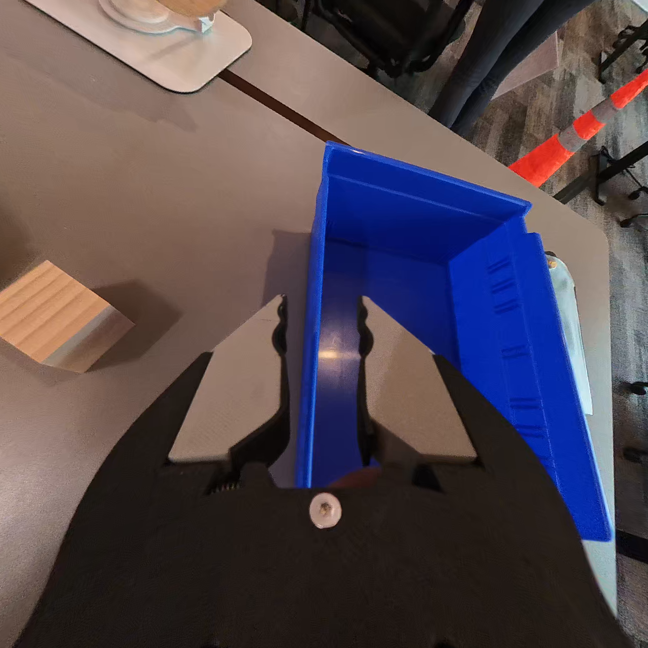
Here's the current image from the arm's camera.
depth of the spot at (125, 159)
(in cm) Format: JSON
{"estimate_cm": 27.4}
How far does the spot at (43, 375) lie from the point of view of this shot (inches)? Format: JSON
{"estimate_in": 8.1}
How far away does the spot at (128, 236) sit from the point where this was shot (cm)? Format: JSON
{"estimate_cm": 25.2}
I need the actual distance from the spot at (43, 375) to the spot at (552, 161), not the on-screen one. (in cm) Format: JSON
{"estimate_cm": 188.9}
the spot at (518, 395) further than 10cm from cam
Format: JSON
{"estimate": true}
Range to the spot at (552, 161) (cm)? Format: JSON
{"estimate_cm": 130.0}
